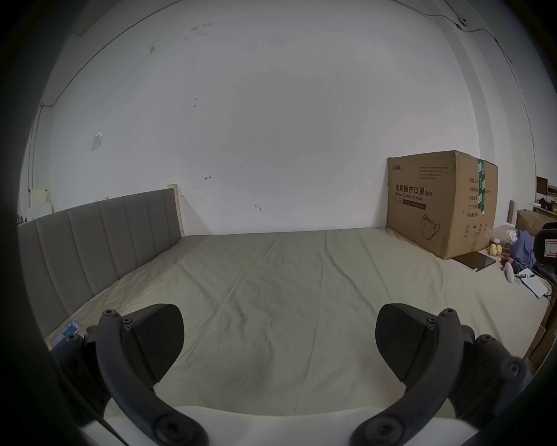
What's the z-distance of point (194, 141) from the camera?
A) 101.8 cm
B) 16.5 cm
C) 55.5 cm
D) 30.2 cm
A
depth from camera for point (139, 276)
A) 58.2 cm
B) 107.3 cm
A
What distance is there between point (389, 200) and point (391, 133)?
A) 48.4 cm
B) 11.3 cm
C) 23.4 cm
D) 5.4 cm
A
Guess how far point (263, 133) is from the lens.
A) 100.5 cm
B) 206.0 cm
A
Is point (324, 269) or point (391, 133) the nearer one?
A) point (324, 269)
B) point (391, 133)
A
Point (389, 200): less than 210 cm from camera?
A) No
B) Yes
B
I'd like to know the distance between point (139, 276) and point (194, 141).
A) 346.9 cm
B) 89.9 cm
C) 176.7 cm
B
